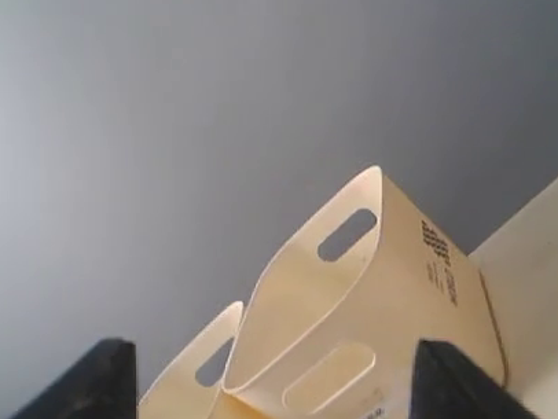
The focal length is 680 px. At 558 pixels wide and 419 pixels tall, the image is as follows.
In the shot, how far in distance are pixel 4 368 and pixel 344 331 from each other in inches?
34.89

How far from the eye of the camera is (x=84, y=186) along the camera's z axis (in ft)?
3.315

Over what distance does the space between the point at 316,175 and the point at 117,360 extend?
88.0 centimetres

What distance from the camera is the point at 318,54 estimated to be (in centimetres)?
91.3

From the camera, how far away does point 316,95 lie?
36.81 inches

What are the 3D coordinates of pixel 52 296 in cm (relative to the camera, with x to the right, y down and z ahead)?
(-36.2, 13.9, 108.9)

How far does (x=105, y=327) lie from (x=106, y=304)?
1.72 inches

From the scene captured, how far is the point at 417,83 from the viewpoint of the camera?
3.009ft

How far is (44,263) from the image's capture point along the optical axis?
3.499ft

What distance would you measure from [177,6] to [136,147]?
21.0cm

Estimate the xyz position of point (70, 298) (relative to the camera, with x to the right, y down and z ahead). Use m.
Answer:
(-0.333, 0.143, 1.088)

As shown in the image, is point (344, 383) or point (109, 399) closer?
point (109, 399)

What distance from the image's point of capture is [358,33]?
0.899 m

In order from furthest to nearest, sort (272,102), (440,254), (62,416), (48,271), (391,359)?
(48,271) → (272,102) → (440,254) → (391,359) → (62,416)

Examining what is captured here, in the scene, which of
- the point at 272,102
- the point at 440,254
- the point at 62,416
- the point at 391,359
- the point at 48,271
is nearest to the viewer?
the point at 62,416

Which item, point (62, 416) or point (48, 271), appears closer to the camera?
point (62, 416)

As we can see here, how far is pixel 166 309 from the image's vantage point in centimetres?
108.4

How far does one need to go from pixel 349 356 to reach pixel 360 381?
1.9 cm

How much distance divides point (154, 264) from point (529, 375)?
0.683 metres

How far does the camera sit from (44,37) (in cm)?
93.0

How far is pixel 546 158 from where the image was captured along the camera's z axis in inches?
36.91

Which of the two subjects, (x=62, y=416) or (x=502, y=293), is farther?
(x=502, y=293)

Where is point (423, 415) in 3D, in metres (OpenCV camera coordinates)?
(0.024, 0.033, 0.111)
